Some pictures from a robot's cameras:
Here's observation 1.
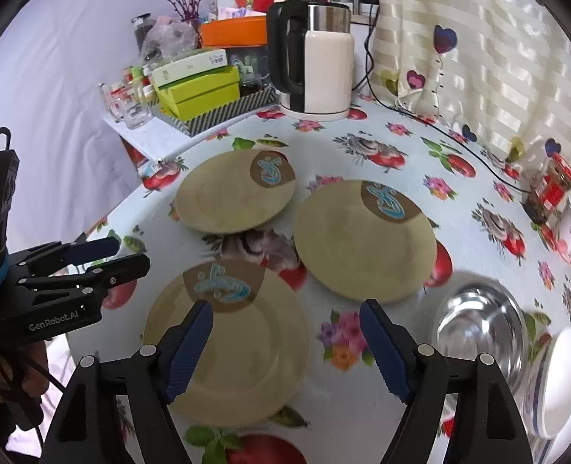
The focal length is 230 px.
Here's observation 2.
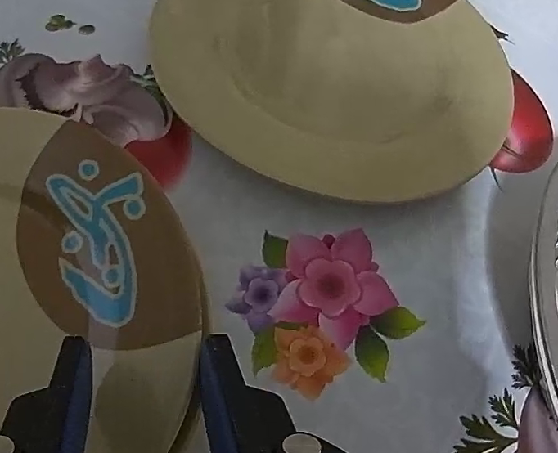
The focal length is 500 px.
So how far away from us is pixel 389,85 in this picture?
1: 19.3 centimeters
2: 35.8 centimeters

1

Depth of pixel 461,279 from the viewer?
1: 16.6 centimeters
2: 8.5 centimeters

1

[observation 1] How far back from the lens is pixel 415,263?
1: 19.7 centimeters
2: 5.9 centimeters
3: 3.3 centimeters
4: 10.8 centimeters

1

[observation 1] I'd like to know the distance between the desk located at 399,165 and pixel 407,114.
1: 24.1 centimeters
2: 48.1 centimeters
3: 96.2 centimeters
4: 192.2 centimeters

1

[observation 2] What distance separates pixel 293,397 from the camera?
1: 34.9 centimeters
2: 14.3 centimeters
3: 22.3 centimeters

2

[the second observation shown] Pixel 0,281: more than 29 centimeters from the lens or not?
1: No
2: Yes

1

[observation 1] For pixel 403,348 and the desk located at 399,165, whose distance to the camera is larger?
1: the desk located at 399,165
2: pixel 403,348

1

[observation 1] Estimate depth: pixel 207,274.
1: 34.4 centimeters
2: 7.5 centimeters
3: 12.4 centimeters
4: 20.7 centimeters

4

